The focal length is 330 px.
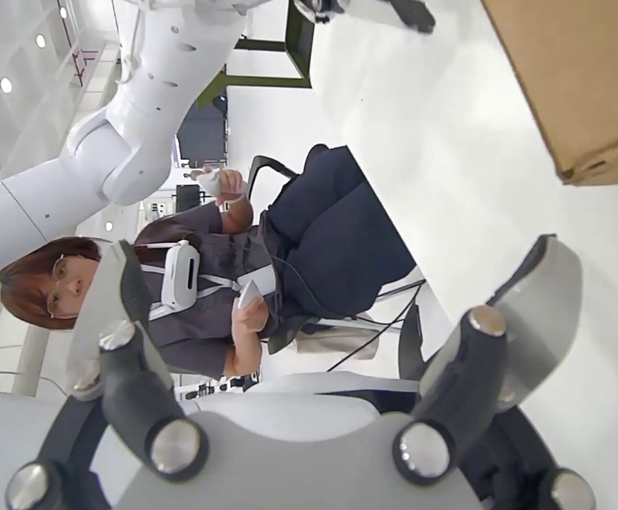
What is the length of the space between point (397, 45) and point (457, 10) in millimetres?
82

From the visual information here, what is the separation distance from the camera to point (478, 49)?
0.195 meters

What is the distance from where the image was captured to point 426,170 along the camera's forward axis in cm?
27.4

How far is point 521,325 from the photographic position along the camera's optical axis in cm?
7.7

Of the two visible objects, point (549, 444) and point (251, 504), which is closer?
point (251, 504)

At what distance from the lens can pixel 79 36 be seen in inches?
211.47

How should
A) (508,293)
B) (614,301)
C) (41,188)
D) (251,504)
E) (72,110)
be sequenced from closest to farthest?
(251,504), (508,293), (614,301), (41,188), (72,110)

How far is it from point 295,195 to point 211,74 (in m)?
0.497

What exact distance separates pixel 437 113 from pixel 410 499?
255 mm

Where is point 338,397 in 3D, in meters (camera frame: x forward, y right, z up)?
(0.400, 0.032, -0.166)

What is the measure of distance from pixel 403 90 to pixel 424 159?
0.069 m

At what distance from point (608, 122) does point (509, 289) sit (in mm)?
47

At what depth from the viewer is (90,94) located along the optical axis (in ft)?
17.861

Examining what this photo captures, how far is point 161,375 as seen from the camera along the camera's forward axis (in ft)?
0.255

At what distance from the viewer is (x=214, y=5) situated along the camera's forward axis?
0.869 feet

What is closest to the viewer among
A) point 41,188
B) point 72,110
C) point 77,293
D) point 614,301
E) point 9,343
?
point 614,301

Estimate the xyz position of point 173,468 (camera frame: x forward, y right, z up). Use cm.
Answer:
(5.7, -2.3, -3.6)

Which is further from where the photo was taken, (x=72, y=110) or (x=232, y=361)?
(x=72, y=110)

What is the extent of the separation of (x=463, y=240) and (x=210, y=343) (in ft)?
2.390

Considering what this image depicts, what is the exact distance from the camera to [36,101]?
4986 millimetres

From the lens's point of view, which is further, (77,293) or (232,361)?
(232,361)

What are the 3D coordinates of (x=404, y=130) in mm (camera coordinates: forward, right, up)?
(294, 86, 115)

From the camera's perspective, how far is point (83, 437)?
0.075m
